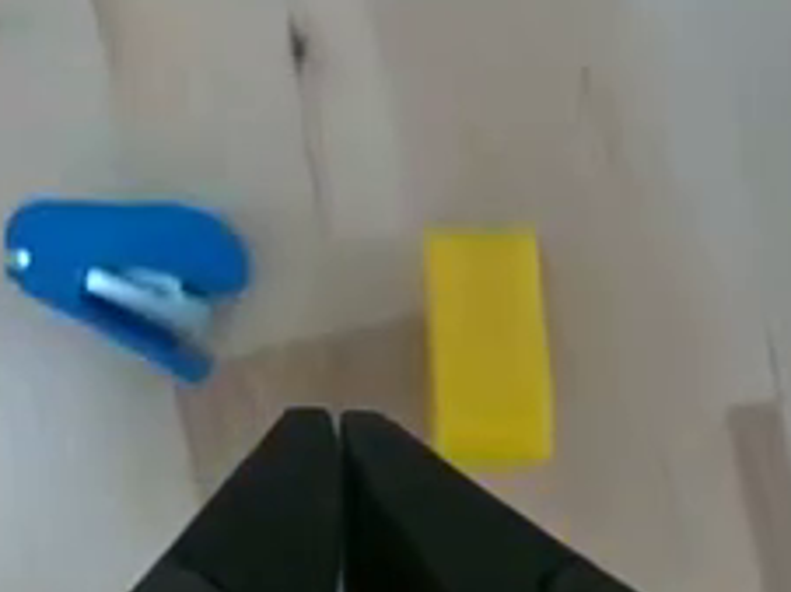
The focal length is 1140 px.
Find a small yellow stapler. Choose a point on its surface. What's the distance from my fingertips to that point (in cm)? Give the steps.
Where the fingertips would meet: pixel (340, 459), depth ≈ 11.0 cm
Small yellow stapler: pixel (488, 348), depth ≈ 17.1 cm
Ahead = object depth − fingertip depth = 17.1 − 11.0 = 6.1 cm
Right of the fingertips ≈ 2.8 cm
Down from the fingertips ≈ -0.6 cm
Straight-line distance = √(ahead² + right² + down²) = √(6.1² + 2.8² + (-0.6)²) = 6.7 cm
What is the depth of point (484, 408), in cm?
17.0
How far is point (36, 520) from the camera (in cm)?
19.9
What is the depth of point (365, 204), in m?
0.20
